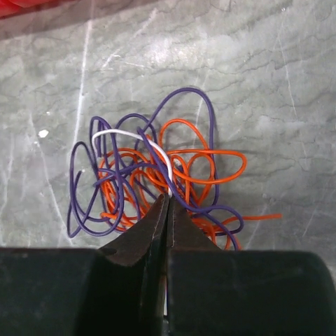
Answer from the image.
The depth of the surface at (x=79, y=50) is 16.5 cm.
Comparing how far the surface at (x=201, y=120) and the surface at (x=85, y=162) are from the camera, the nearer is the surface at (x=201, y=120).
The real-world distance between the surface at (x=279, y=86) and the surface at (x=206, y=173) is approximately 6.0 cm.
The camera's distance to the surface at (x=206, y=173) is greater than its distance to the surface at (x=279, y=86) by 2.5 cm.
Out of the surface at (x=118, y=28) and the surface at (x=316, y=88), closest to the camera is the surface at (x=316, y=88).
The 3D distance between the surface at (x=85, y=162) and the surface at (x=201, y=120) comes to 8.4 cm.
